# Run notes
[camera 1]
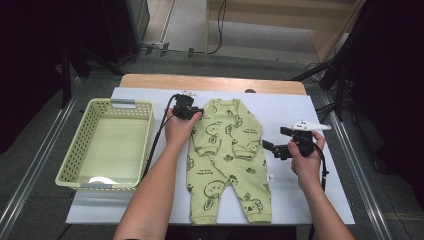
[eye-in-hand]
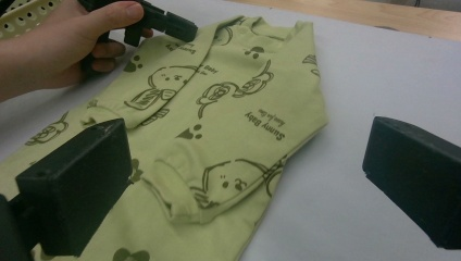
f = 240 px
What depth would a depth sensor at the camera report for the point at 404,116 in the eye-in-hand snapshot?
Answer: 199 mm, roughly.
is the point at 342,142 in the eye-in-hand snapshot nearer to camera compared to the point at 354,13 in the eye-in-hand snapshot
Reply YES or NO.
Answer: YES
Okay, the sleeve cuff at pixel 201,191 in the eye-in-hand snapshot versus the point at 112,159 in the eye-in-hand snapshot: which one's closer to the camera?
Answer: Closer: the point at 112,159 in the eye-in-hand snapshot
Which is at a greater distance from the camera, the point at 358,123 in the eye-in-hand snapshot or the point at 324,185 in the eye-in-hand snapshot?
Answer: The point at 358,123 in the eye-in-hand snapshot, by depth.
